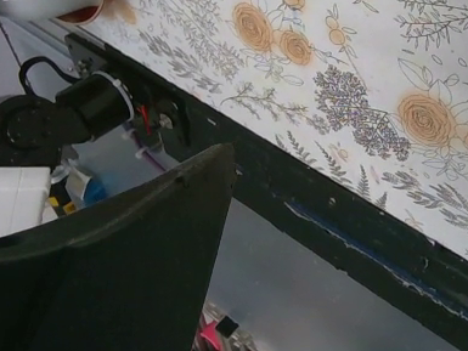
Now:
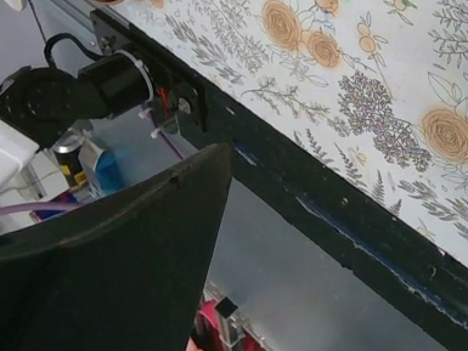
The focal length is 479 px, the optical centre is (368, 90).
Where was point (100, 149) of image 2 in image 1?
[87, 177]
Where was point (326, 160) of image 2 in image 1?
[309, 161]
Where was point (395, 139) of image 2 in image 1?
[374, 130]
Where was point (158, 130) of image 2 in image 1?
[143, 150]
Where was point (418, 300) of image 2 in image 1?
[414, 294]
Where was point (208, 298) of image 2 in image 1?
[208, 319]
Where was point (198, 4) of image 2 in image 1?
[170, 15]
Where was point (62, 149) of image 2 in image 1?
[52, 180]
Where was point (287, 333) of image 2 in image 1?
[290, 346]
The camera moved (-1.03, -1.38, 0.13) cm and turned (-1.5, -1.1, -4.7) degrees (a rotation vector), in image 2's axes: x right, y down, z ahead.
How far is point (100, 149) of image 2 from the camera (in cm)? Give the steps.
Same point in image 1: (87, 177)
Lens distortion: small
Corrected for the turn = (87, 177) rotated by (1.5, 1.1, 4.7) degrees = (95, 141)
Parallax in y = 141 − 149 = -8 px, too small to triangulate
Depth by eye ≈ 80.1 cm
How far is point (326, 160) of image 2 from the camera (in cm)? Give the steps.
Same point in image 1: (309, 161)
Lens distortion: small
Corrected for the turn = (309, 161) rotated by (1.5, 1.1, 4.7) degrees = (313, 143)
Parallax in y = 143 − 160 = -17 px
Pixels from centre = 143 − 90 = 53 px
Depth = (focal length × move down − pixels from centre × move ahead) / parallax = (479 × (-1.38) − 53 × 0.13) / (-17) = (-661.02 − 6.89) / (-17) = -667.91 / (-17) = 39.3 cm
